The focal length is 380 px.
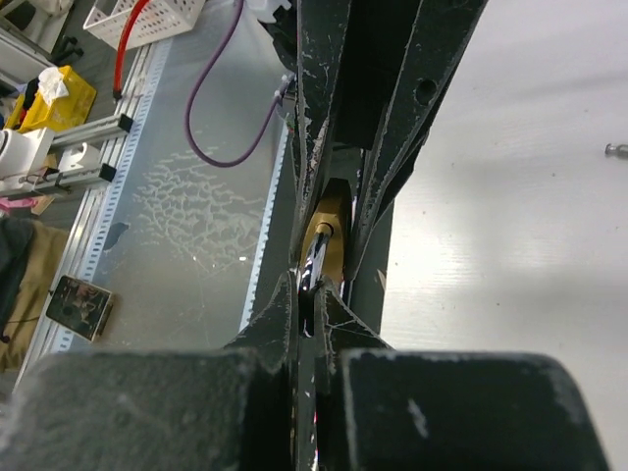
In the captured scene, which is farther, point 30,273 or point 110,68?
point 110,68

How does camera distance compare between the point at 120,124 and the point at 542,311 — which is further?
the point at 120,124

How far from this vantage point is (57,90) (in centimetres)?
259.3

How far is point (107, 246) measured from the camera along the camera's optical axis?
64.7cm

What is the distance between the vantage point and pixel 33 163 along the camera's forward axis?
0.817 metres

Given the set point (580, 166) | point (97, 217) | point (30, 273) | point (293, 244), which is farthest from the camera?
point (30, 273)

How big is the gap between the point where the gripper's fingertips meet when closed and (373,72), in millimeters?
94

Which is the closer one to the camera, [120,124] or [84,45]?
[120,124]

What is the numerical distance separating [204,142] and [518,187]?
458 millimetres

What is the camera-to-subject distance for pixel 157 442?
3.0 centimetres

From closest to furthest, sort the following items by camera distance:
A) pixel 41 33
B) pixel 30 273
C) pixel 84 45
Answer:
pixel 30 273 < pixel 84 45 < pixel 41 33

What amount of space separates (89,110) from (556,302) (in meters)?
3.234

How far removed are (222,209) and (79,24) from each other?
4142 millimetres

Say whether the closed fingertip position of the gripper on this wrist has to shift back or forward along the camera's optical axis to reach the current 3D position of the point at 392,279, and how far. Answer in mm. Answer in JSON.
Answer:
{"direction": "forward", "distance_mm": 238}

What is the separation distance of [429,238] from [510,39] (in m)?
0.239

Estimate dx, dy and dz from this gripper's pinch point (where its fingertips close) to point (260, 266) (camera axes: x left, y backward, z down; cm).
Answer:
(6.3, -32.0, 1.9)

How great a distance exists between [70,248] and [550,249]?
0.760 meters

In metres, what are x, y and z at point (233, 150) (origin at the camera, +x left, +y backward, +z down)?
(0.120, -0.570, -0.128)

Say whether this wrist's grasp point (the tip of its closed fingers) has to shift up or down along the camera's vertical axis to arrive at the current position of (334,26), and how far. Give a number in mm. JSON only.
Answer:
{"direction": "up", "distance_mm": 93}

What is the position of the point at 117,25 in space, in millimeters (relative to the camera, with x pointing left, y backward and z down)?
(399, -769, -430)

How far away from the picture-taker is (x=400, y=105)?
0.145 metres

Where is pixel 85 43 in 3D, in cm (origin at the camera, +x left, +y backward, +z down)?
(198.7, -330.4, -168.4)

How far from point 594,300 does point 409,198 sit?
185 millimetres

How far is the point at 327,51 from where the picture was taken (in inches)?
5.57

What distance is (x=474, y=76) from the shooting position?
41.8cm

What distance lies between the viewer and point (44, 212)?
2536 mm

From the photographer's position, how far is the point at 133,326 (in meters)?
0.546
